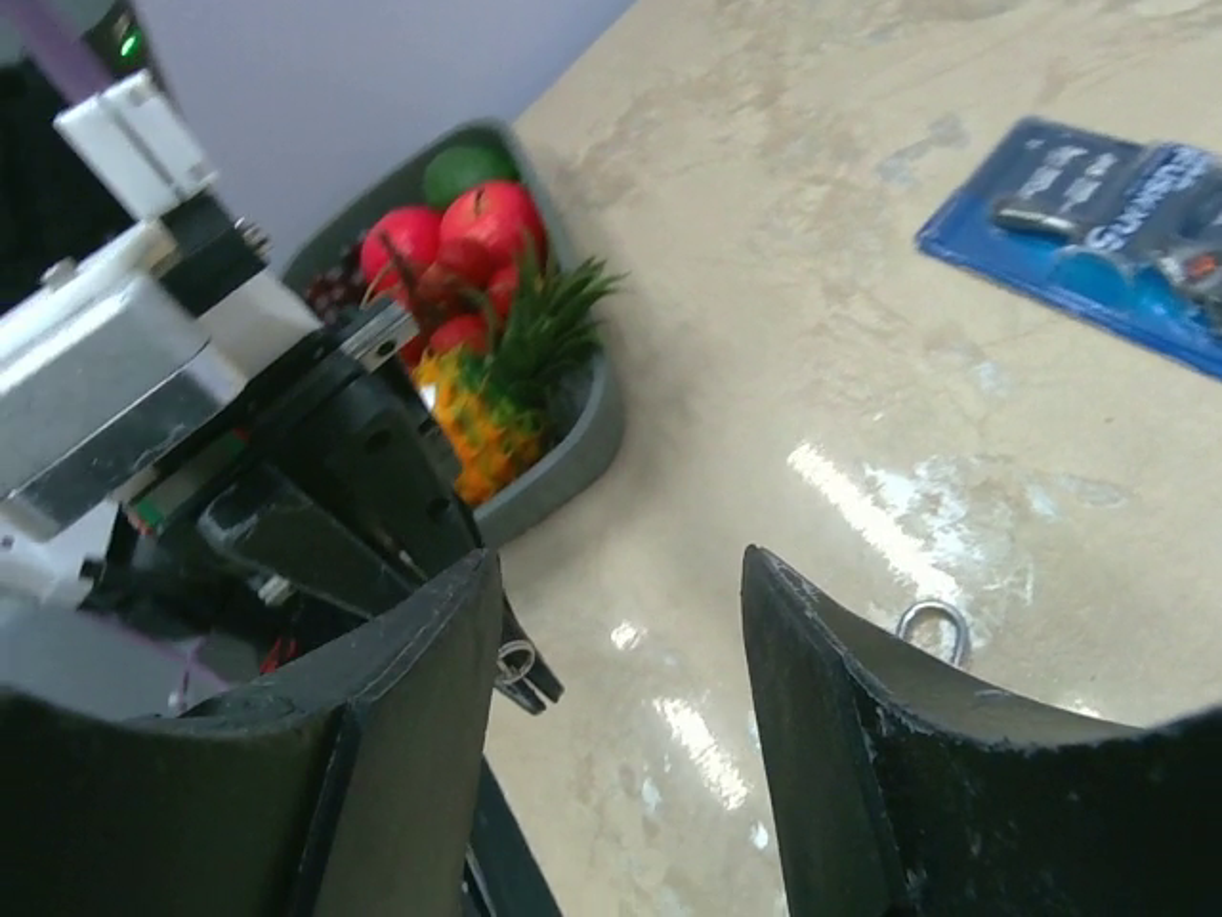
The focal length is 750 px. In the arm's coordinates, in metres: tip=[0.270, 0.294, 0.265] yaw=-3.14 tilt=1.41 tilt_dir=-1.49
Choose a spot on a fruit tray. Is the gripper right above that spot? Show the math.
Fruit tray: pixel (587, 405)
Where the gripper would land: (868, 745)
Error right in the picture ≈ -0.123 m
Error up in the picture ≈ 0.192 m
Picture right, in the arm's axes = (cos(yaw), sin(yaw)) = (cos(-3.14), sin(-3.14)) = (-1.000, -0.002)
Picture up, in the arm's axes = (-sin(yaw), cos(yaw)) = (0.002, -1.000)
Move = error right × picture right + error up × picture up = -0.123 × (-1.000, -0.002) + 0.192 × (0.002, -1.000) = (0.123, -0.192) m
Goal = tip + move = (0.270, 0.294) + (0.123, -0.192) = (0.393, 0.102) m
Length of the move = √(0.123² + (-0.192)²) = 0.228 m
Lined up (within 0.02 m)? 0.228 ≥ 0.02, so no
